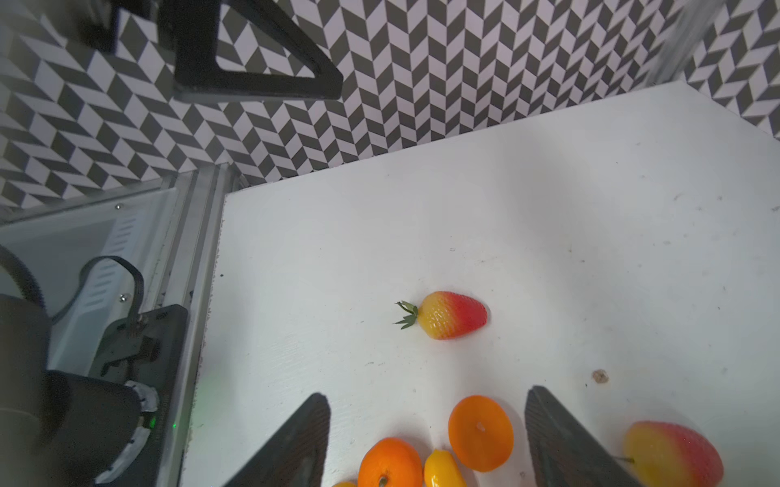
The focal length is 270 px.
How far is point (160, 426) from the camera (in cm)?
21.6
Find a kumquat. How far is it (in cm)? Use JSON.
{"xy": [442, 471], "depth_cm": 17.9}
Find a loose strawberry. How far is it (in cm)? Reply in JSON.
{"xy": [451, 315], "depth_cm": 23.5}
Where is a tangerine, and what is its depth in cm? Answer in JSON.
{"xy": [480, 433], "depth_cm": 19.3}
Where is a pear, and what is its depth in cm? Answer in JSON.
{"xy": [672, 454], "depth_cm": 17.2}
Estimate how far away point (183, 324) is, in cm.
26.8
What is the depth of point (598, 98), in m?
0.520
